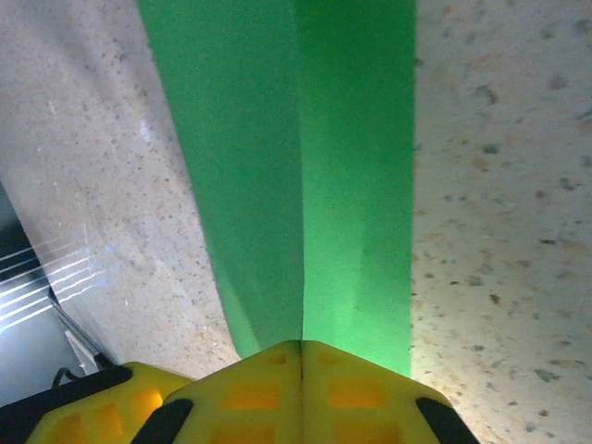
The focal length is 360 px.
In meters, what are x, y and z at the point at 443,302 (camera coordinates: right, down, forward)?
(0.038, 0.020, 0.094)

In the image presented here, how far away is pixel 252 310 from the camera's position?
0.512 ft

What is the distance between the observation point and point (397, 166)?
3.36 inches

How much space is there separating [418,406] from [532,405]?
49mm

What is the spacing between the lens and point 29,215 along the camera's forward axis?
44.3 cm

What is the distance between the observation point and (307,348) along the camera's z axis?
0.276ft

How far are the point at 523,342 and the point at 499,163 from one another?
0.142 ft

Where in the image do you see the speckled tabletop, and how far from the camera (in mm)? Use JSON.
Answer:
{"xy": [499, 185], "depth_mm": 74}

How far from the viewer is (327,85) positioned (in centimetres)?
8.6

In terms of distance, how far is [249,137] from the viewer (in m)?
0.112

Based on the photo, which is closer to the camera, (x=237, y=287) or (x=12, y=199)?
(x=237, y=287)

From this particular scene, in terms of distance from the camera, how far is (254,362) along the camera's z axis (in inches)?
3.07

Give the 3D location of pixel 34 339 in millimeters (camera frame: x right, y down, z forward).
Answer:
(-455, 196, 620)

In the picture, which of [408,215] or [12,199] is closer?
[408,215]

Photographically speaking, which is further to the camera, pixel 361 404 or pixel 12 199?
pixel 12 199

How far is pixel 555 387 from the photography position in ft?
0.272

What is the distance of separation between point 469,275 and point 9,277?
709mm

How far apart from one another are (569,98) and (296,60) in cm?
5.7
